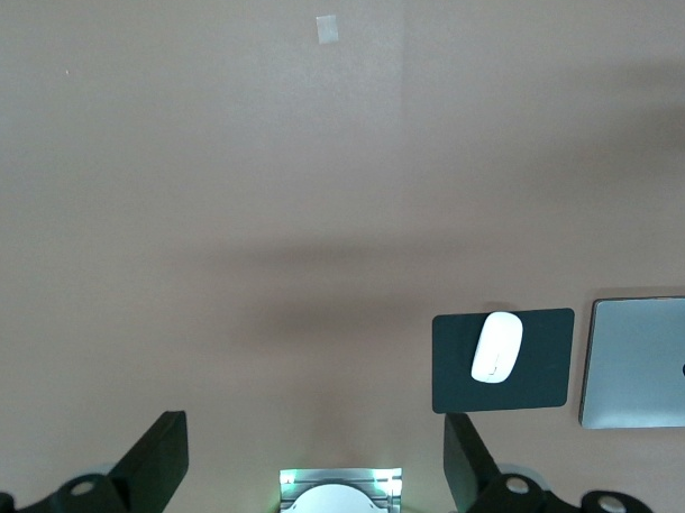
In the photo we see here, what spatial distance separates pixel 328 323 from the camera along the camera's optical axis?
0.630 metres

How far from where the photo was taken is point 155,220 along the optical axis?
0.589 meters

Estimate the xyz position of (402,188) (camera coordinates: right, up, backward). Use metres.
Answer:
(0.080, 0.091, -0.578)

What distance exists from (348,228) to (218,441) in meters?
0.399

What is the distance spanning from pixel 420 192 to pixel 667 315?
0.409 metres

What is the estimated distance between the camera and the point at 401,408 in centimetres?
66.7

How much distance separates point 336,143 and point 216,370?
1.234 feet

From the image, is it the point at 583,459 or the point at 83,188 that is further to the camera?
the point at 583,459

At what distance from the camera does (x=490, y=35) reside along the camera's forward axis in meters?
0.528

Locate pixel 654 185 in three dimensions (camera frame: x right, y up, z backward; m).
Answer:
(0.418, 0.095, -0.577)

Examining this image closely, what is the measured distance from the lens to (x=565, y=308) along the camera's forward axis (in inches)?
24.57

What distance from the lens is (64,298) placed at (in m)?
0.619

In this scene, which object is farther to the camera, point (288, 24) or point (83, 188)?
point (83, 188)

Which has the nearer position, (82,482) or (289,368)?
(82,482)

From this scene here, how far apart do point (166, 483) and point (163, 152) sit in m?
0.510

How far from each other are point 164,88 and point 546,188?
20.12 inches

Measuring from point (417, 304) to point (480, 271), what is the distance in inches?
3.93

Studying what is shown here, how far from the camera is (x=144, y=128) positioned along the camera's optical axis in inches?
21.92

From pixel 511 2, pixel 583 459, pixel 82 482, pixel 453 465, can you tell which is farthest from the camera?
pixel 583 459

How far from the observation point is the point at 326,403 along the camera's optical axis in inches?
26.19

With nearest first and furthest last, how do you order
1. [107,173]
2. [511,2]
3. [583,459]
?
[511,2]
[107,173]
[583,459]

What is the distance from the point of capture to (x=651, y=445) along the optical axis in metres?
0.688

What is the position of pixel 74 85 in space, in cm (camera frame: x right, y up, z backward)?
(-33.6, 21.4, -54.3)
